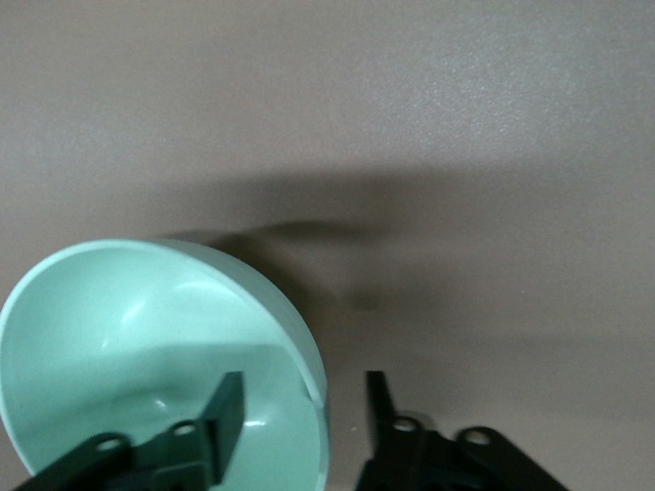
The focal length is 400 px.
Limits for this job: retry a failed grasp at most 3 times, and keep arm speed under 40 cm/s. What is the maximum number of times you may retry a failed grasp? 3 times
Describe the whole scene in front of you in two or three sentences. A glossy mint-green bowl sits at the lower left on a plain greyish-beige surface. Two black gripper fingers with visible screws come in from the bottom edge, one overlapping the bowl's interior and the other to the right of it. Soft shadows fall across the surface beyond the bowl.
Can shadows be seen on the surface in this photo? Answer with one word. Yes
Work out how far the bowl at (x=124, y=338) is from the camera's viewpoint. roughly 7.1 in
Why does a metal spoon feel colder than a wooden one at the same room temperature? Metal conducts heat away from your skin faster than wood does.
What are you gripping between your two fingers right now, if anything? Nothing, the fingers are apart
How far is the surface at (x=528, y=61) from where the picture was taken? roughly 5.4 in
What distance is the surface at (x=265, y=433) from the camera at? roughly 6.9 in
